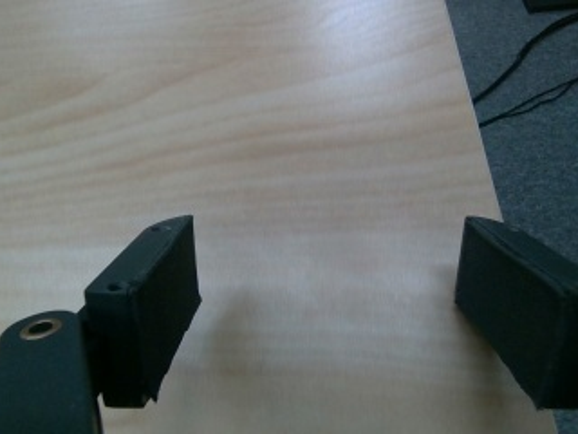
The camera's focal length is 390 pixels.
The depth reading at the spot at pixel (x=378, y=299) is 10.9 centimeters.
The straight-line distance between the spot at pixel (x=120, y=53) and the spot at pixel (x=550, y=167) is 96.6 centimeters.
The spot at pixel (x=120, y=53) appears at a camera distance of 17.9 centimeters.
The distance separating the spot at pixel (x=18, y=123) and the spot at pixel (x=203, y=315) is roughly 12.3 centimeters.
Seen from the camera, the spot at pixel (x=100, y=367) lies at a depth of 6.7 centimeters.
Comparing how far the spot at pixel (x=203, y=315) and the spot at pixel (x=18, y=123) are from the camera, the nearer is the spot at pixel (x=203, y=315).
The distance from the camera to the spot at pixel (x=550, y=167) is 87.5 centimeters.
